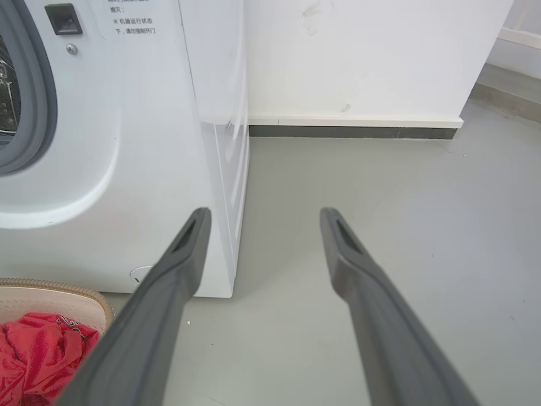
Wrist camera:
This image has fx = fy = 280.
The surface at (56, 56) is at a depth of 23.3 cm.
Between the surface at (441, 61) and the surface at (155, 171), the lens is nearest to the surface at (155, 171).
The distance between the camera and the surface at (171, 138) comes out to 27.0 cm.
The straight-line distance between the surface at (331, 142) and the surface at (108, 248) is 74.0 cm.
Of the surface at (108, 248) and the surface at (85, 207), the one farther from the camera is the surface at (108, 248).
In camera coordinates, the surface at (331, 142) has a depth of 93.5 cm.
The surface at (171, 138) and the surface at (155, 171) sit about 5.0 cm from each other.
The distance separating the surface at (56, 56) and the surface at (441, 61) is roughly 88.2 cm.
